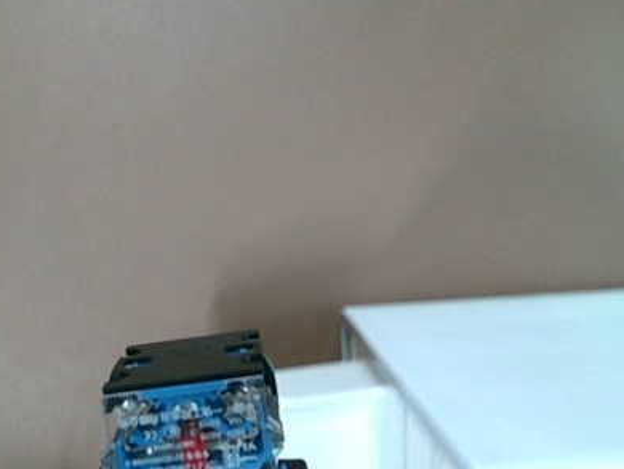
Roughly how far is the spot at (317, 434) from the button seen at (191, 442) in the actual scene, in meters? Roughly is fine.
0.38 m.
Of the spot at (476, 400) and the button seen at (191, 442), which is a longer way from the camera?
The spot at (476, 400).
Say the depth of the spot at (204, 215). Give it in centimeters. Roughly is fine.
52 cm.
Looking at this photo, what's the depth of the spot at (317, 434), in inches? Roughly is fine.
19 in.
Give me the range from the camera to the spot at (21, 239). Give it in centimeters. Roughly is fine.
50 cm.
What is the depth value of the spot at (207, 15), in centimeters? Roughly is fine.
49 cm.
